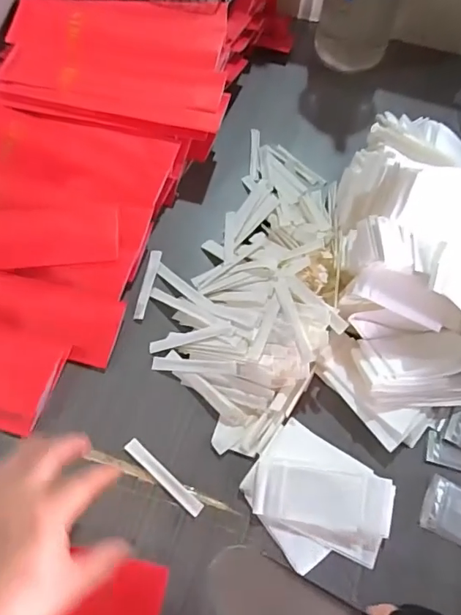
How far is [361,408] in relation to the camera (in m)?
0.458

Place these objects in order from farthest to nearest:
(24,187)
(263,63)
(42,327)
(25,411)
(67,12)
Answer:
1. (263,63)
2. (67,12)
3. (24,187)
4. (42,327)
5. (25,411)

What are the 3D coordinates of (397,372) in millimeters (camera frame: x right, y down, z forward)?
(160, 62, 447)

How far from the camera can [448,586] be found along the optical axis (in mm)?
406

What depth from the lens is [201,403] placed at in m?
0.468

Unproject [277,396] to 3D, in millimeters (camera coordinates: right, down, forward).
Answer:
(46, 87, 458)

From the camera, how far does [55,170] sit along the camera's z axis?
1.806 ft

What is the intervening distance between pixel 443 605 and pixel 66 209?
544mm

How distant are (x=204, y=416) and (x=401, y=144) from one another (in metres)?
0.355

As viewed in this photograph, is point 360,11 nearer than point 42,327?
No

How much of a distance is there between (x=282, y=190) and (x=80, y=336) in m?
0.297

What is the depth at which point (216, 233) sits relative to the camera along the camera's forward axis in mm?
561

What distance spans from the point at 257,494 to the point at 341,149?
46.8 centimetres

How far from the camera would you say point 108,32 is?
1.998ft

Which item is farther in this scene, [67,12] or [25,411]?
[67,12]

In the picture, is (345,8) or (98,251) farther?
(345,8)

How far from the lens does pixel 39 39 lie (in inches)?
23.66

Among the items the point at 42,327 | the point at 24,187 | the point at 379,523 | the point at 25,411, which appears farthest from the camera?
the point at 24,187

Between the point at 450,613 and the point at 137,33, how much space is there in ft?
2.373

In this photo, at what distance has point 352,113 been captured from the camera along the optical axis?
0.681 m

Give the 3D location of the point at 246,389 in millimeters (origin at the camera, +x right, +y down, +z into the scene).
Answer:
(16, 82, 464)

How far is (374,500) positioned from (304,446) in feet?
0.242

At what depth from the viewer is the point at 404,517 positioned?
429 millimetres
